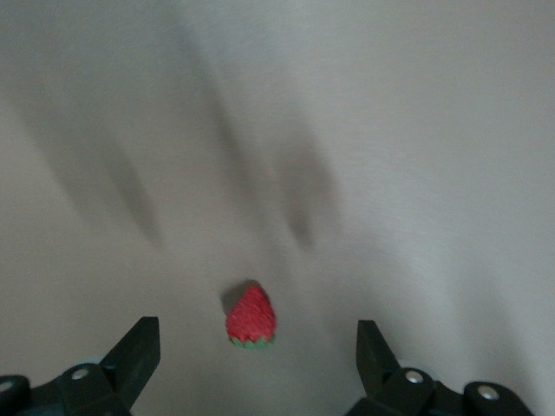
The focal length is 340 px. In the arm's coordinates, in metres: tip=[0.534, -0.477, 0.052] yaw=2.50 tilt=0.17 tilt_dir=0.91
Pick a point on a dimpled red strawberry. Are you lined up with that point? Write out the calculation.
Dimpled red strawberry: at (251, 320)
Where the gripper would land: (263, 292)
Offset right in the picture ≈ -0.006 m
Offset up in the picture ≈ -0.010 m
Picture right, in the arm's axes = (cos(yaw), sin(yaw)) = (cos(2.50), sin(2.50)) = (-0.801, 0.598)
Picture up, in the arm's axes = (-sin(yaw), cos(yaw)) = (-0.598, -0.801)
Move = offset right · picture right + offset up · picture up = -0.006 · (-0.801, 0.598) + (-0.010) · (-0.598, -0.801) = (0.011, 0.004) m
Target = tip + move = (0.534, -0.477) + (0.011, 0.004) = (0.545, -0.473) m
Distance to move = √(0.011² + 0.004²) = 0.012 m
Lined up (within 0.02 m)? 0.012 < 0.02, so yes
